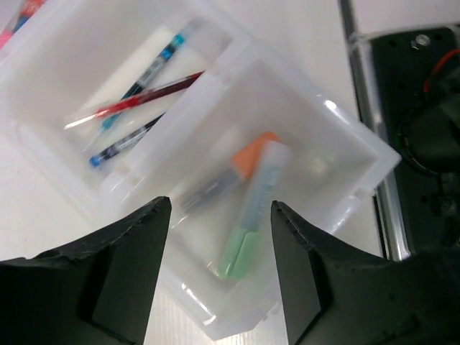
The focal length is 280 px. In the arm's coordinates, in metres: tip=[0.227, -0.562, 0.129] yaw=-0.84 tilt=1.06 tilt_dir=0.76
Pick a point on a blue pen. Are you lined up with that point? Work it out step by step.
Blue pen: pixel (180, 39)
Where the gripper would land if lowered straight down: (230, 214)
Error right in the image ≈ -0.047 m
Error up in the image ≈ 0.162 m
Image right, in the arm's axes = (cos(yaw), sin(yaw)) = (cos(-0.84), sin(-0.84)) = (0.667, -0.745)
Image up, in the arm's axes = (-sin(yaw), cos(yaw)) = (0.745, 0.667)
Move = error right * image right + error up * image up = -0.047 * (0.667, -0.745) + 0.162 * (0.745, 0.667) = (0.089, 0.143) m
Goal = tip + move = (0.227, -0.562) + (0.089, 0.143) = (0.316, -0.419) m
Distance to move = sqrt(0.089^2 + 0.143^2) = 0.168 m
Lined up (within 0.02 m)? 0.168 >= 0.02, so no
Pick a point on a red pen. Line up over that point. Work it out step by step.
Red pen: pixel (125, 104)
Where the gripper would land if lowered straight down: (230, 214)
Error right in the image ≈ -0.092 m
Error up in the image ≈ 0.095 m
Image right, in the arm's axes = (cos(yaw), sin(yaw)) = (cos(-0.84), sin(-0.84)) = (0.667, -0.745)
Image up, in the arm's axes = (-sin(yaw), cos(yaw)) = (0.745, 0.667)
Move = error right * image right + error up * image up = -0.092 * (0.667, -0.745) + 0.095 * (0.745, 0.667) = (0.009, 0.132) m
Goal = tip + move = (0.227, -0.562) + (0.009, 0.132) = (0.236, -0.430) m
Distance to move = sqrt(0.009^2 + 0.132^2) = 0.132 m
Already lined up (within 0.02 m)? 0.132 >= 0.02, so no
